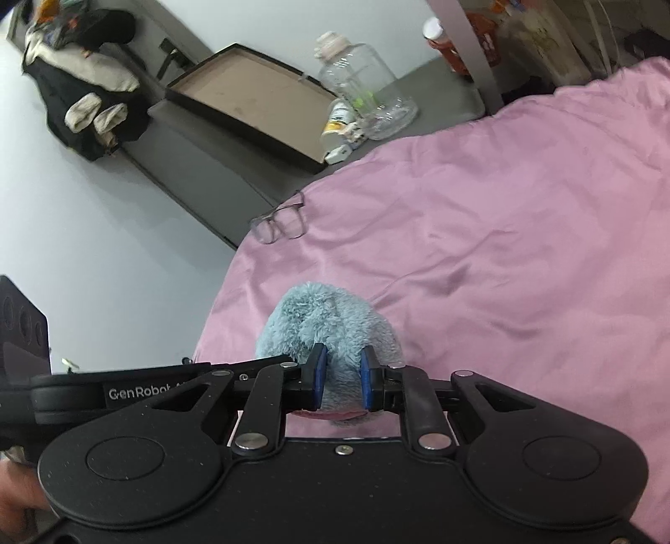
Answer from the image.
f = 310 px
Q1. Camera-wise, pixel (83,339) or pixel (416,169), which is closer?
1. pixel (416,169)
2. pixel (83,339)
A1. 1

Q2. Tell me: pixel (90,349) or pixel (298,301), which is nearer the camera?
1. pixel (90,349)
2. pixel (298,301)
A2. 2

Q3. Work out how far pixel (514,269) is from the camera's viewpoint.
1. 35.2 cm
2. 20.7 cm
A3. 2

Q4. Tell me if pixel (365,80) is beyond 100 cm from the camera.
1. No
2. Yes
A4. 1

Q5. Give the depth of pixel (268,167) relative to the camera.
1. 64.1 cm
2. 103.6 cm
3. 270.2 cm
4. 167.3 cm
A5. 1

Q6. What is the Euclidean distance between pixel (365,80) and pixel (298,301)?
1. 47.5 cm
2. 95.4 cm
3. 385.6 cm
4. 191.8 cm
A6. 1

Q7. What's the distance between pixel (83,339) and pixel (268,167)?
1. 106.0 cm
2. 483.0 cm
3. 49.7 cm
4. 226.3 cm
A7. 1

